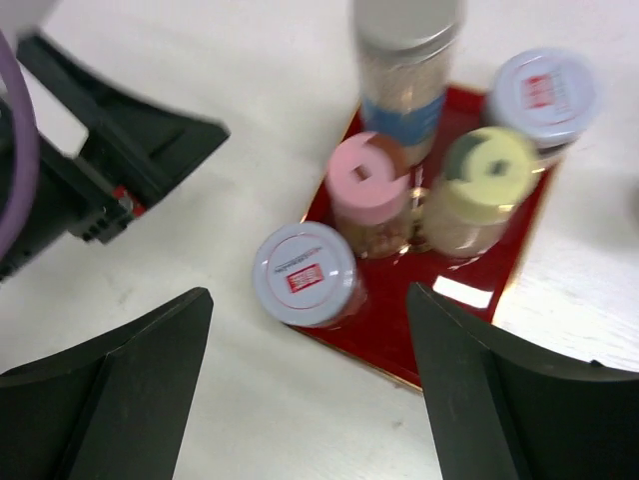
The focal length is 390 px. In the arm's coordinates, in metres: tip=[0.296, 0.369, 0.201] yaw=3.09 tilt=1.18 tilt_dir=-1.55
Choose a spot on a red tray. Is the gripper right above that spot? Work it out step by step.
Red tray: at (375, 337)
Where the gripper would land: (340, 320)
Error right in the picture ≈ 0.016 m
Error up in the picture ≈ -0.004 m
Picture right, in the arm's axes = (cos(yaw), sin(yaw)) = (cos(3.09), sin(3.09)) = (-0.999, 0.052)
Picture up, in the arm's axes = (-sin(yaw), cos(yaw)) = (-0.052, -0.999)
Move = error right × picture right + error up × picture up = 0.016 × (-0.999, 0.052) + (-0.004) × (-0.052, -0.999) = (-0.016, 0.005) m
Goal = tip + move = (0.296, 0.369) + (-0.016, 0.005) = (0.280, 0.374) m
Distance to move = √((-0.016)² + 0.005²) = 0.017 m
Lined up (within 0.02 m)? 0.017 < 0.02, so yes
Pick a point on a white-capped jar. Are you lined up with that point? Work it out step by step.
White-capped jar: at (404, 37)
Where the gripper would land: (340, 320)
Error right in the picture ≈ 0.046 m
Error up in the picture ≈ 0.132 m
Picture right, in the arm's axes = (cos(yaw), sin(yaw)) = (cos(3.09), sin(3.09)) = (-0.999, 0.052)
Picture up, in the arm's axes = (-sin(yaw), cos(yaw)) = (-0.052, -0.999)
Move = error right × picture right + error up × picture up = 0.046 × (-0.999, 0.052) + 0.132 × (-0.052, -0.999) = (-0.053, -0.129) m
Goal = tip + move = (0.296, 0.369) + (-0.053, -0.129) = (0.243, 0.240) m
Distance to move = √((-0.053)² + (-0.129)²) = 0.139 m
Lined up (within 0.02 m)? 0.139 ≥ 0.02, so no
